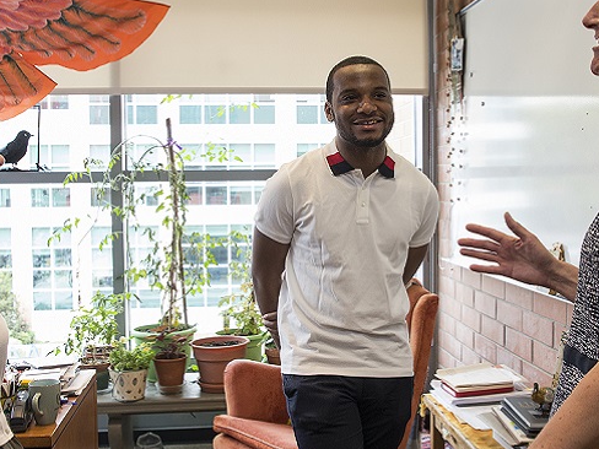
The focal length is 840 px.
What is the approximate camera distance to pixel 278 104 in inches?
183

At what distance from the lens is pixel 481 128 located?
3563 mm

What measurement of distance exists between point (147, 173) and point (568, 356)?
363 centimetres

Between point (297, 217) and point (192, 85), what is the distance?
6.87 ft

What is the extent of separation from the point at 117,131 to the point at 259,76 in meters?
0.84

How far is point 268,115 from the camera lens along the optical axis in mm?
4644

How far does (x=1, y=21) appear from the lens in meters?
2.72

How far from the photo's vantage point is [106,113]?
4517 millimetres

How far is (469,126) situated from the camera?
374cm

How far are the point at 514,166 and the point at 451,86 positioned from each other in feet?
3.07

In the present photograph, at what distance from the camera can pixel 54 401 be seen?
2325mm

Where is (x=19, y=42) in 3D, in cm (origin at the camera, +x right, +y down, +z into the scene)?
(-94, -61, 284)

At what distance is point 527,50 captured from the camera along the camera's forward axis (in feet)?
9.92

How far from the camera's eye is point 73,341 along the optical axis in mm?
4326

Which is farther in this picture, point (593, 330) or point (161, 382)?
point (161, 382)

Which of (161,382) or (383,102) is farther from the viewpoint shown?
(161,382)

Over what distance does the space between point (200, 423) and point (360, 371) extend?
99.1 inches

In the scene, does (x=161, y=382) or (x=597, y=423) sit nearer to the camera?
(x=597, y=423)

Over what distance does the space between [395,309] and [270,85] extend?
2.23m

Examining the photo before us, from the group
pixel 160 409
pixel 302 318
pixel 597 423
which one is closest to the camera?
pixel 597 423

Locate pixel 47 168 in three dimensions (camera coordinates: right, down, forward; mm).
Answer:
(-1343, -297, 4509)

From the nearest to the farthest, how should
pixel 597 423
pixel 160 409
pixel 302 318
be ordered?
pixel 597 423
pixel 302 318
pixel 160 409

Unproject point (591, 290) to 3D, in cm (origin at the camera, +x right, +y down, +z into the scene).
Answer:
(37, 8, 106)
